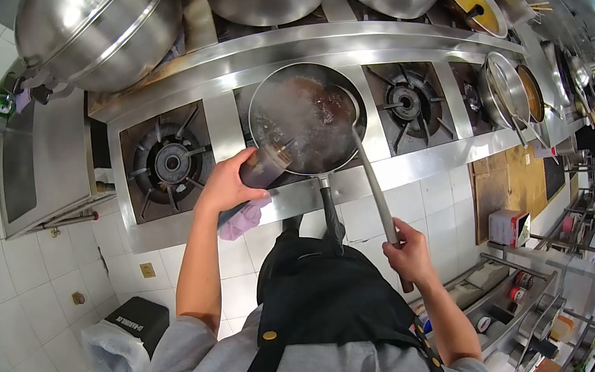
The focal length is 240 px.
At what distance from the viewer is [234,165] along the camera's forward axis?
0.401 metres

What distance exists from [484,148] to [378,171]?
0.522 meters

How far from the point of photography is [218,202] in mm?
376

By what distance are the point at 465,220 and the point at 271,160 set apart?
1.749 metres

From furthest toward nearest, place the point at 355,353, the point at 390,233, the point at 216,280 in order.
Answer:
the point at 390,233 > the point at 216,280 > the point at 355,353

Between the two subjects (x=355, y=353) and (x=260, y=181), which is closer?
(x=355, y=353)

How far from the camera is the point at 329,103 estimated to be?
0.582m

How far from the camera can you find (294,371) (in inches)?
6.71

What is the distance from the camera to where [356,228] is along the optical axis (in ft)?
4.694

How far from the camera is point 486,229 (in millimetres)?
1502

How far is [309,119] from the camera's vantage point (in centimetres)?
57.9

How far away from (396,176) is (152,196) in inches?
28.95

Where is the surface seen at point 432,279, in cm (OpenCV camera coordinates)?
(23.6, 16.1, 33.8)

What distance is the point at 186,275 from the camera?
34.6 centimetres

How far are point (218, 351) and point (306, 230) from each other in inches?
45.11

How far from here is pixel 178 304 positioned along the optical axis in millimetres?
328

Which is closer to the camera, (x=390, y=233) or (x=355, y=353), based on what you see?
(x=355, y=353)

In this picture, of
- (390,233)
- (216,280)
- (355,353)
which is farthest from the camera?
(390,233)

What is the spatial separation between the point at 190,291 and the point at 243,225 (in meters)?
0.272

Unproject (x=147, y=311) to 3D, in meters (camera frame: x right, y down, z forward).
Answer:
(-0.966, 0.815, 1.140)

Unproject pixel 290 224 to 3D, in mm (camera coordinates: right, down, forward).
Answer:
(-42, 222, 1336)

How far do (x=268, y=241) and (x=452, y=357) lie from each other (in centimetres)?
113.4
